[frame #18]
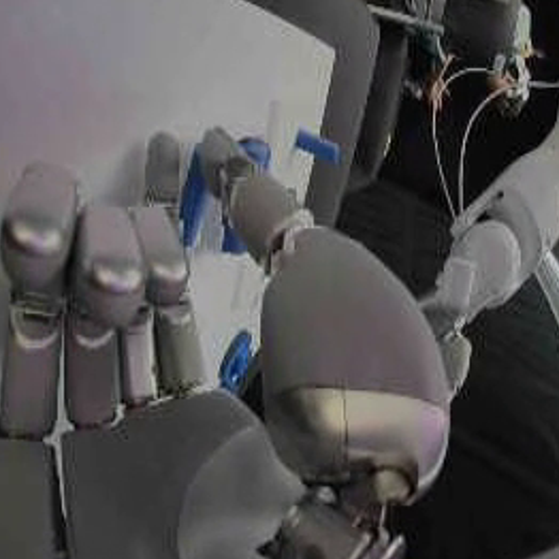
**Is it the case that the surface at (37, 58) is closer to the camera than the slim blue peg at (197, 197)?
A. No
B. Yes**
B

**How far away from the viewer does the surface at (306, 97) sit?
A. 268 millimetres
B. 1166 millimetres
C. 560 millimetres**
A

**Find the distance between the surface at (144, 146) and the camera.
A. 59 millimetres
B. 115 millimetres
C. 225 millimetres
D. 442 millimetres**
B

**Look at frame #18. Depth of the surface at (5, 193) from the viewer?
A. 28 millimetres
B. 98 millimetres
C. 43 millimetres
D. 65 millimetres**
D

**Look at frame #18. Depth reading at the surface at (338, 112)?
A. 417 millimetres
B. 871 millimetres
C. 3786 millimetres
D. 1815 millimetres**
A

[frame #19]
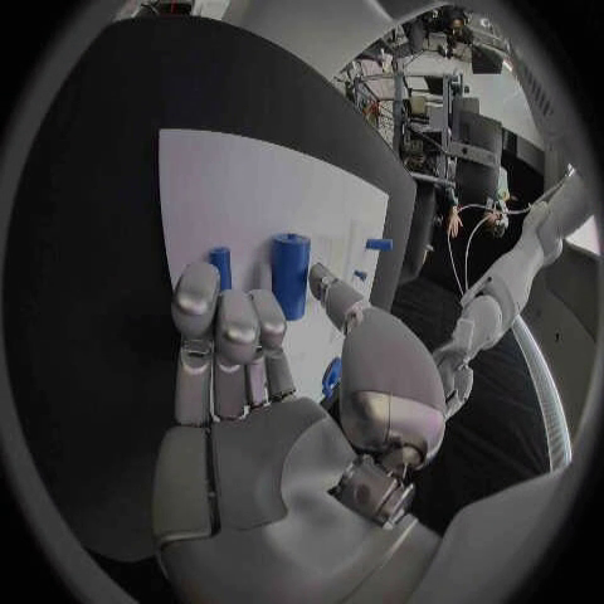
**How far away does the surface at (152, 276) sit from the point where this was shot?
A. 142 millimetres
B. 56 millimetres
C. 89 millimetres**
C

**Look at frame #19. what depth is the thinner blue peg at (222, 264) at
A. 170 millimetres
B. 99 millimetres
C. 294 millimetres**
B

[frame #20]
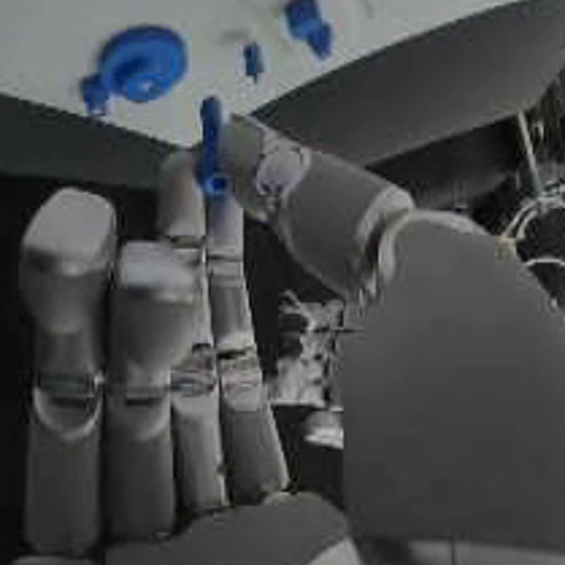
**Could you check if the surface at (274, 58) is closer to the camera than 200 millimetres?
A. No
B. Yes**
A

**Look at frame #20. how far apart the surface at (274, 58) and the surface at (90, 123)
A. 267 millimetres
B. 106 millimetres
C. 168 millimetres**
C

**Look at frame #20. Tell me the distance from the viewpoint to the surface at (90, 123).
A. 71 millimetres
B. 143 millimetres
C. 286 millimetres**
C

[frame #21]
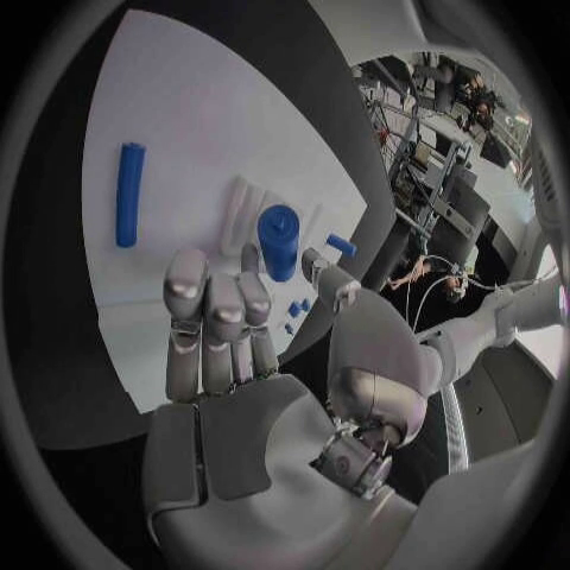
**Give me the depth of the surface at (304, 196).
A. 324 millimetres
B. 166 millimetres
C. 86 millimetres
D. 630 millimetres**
B

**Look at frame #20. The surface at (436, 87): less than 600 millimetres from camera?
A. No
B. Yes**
B

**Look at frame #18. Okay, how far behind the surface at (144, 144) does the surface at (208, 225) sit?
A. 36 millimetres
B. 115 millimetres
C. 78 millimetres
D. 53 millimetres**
C

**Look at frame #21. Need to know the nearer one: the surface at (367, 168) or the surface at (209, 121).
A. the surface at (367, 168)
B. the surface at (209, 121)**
B

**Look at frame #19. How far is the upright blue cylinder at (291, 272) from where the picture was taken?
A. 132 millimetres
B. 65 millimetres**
A

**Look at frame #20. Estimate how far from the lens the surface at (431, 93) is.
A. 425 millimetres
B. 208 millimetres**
A

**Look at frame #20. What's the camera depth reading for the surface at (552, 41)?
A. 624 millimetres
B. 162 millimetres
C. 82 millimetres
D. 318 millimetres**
D

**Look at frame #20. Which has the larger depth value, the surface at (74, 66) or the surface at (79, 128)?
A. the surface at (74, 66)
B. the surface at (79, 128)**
B

